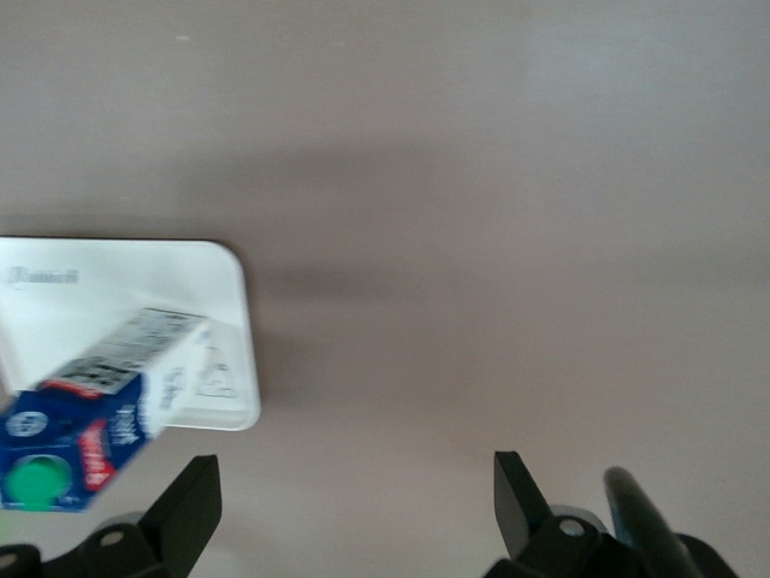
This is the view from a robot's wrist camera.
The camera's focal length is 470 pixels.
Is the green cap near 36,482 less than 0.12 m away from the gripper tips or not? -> no
